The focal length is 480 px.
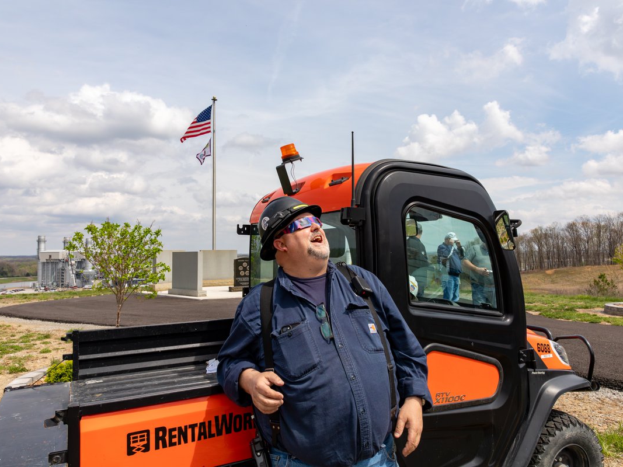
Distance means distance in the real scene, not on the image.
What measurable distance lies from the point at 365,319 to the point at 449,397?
3.31 ft

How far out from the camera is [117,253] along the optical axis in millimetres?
11737

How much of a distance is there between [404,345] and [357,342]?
0.27 m

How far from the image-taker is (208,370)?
223cm

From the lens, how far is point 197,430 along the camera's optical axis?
195cm

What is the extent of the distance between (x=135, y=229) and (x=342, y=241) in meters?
9.99

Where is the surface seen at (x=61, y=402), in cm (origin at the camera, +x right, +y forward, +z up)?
(-145, 281, -98)

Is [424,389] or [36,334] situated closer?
[424,389]

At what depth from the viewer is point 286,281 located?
6.70ft

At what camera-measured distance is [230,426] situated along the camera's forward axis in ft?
6.73

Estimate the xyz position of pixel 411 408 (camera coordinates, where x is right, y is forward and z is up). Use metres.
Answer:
(0.43, 2.04, -0.76)

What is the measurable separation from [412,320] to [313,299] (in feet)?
2.36

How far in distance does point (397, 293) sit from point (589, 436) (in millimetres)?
2005

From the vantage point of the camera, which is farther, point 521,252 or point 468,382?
point 521,252

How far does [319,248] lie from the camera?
2084mm

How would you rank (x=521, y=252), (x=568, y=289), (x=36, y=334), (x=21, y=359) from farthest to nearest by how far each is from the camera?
(x=521, y=252), (x=568, y=289), (x=36, y=334), (x=21, y=359)

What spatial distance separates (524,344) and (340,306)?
5.20 feet

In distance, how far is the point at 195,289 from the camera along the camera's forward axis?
23.8 metres

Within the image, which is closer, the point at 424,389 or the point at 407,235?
the point at 424,389

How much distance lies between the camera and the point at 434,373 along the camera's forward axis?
8.47ft

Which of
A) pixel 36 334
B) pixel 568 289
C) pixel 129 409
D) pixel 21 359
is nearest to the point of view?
pixel 129 409

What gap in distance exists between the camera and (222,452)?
201cm

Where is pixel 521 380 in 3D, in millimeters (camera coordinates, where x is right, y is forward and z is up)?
(1305, 2926, -914)
